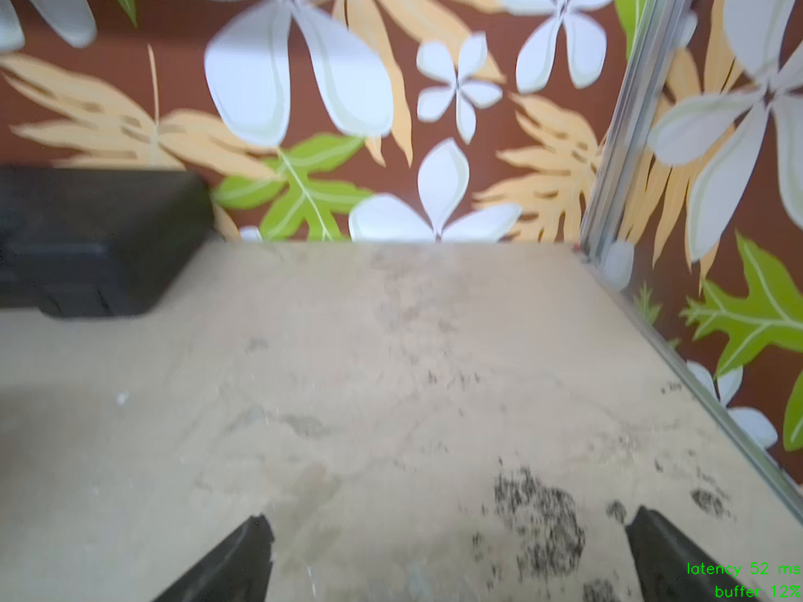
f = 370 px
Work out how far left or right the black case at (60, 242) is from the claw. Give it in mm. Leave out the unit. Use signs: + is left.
281
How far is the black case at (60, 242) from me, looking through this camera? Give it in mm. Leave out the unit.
264
